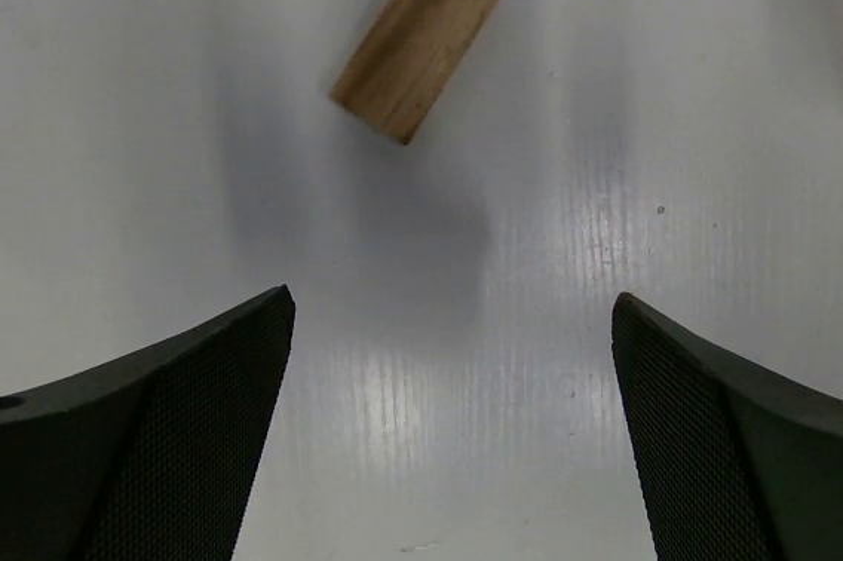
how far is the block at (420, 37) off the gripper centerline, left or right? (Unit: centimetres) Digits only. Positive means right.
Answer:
-1.2
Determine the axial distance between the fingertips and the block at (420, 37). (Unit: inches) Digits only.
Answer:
3.3
